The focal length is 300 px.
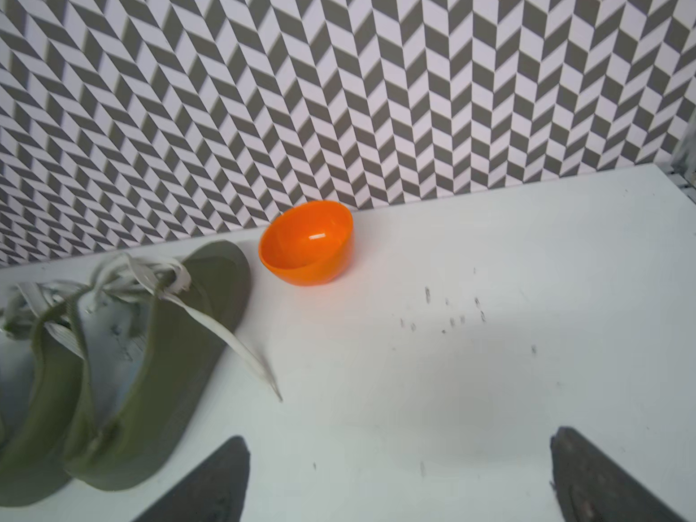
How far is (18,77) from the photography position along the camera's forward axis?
1.323ft

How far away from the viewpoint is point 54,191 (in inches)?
20.09

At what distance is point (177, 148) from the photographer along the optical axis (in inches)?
17.39

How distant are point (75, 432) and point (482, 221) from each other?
1.431 ft

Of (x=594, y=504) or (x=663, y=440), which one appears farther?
(x=663, y=440)

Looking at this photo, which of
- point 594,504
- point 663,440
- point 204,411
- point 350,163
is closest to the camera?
point 594,504

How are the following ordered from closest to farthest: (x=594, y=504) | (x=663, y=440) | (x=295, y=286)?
(x=594, y=504), (x=663, y=440), (x=295, y=286)

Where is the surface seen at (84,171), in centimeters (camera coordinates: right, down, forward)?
(-39.1, -12.4, 47.9)

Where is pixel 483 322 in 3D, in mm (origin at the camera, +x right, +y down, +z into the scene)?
(133, 56, 284)

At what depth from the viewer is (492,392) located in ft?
0.791

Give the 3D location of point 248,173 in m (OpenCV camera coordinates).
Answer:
(-0.144, -0.118, 0.455)

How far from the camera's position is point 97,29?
1.184 ft

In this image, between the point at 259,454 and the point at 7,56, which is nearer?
the point at 259,454

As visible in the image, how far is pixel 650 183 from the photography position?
1.174 ft

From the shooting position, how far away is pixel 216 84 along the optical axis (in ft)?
1.253

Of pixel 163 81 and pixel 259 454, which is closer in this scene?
pixel 259 454

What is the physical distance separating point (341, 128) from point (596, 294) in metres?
0.337

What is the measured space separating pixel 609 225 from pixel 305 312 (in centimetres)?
35.7

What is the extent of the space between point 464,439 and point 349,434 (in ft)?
0.301

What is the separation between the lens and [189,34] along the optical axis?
13.89 inches

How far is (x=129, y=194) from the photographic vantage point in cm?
49.9

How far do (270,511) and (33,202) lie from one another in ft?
1.997

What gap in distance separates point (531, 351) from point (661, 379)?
0.303 ft
